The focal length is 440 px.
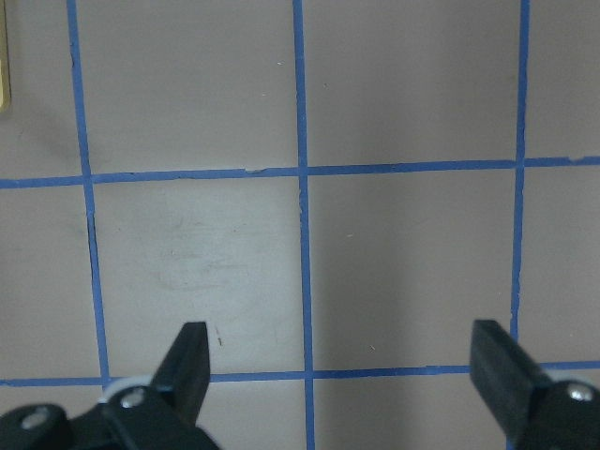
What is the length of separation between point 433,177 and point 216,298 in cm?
27.9

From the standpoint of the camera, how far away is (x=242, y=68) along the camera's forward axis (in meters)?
0.466

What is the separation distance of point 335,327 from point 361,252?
92mm

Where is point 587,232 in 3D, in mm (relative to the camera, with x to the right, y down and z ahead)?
(313, 10, 490)

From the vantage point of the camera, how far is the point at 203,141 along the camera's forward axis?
47.6 cm

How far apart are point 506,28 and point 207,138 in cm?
33.8

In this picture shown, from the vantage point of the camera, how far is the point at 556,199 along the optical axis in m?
0.485

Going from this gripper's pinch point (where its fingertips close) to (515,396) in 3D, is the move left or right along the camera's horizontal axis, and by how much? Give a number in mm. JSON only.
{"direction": "right", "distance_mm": 42}

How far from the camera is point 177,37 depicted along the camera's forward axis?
0.462m

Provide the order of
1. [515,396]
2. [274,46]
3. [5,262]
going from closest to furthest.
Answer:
[515,396] < [274,46] < [5,262]

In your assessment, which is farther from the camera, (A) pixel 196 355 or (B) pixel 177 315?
(B) pixel 177 315

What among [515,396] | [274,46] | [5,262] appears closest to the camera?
[515,396]

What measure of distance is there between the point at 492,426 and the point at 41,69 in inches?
25.56

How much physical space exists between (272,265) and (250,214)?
2.48 inches

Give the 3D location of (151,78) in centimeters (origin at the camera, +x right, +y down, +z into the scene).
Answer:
(-16.7, -15.5, 46.7)

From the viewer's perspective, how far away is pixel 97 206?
48.6cm

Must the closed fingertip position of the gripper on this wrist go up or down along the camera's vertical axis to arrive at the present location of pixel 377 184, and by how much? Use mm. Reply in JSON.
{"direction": "up", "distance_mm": 82}

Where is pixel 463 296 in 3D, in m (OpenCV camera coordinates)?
(0.177, 0.083, 0.499)

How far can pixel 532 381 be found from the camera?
10.7cm

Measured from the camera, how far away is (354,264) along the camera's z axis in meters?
0.495

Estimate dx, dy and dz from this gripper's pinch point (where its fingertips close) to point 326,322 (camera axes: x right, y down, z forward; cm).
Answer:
(1.0, 7.4, 34.4)

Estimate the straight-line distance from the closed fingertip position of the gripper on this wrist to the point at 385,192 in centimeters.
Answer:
34.1

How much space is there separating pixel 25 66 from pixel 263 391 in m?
0.445

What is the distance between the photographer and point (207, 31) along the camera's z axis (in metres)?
0.461

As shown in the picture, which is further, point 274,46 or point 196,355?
point 274,46

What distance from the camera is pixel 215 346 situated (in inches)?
19.97
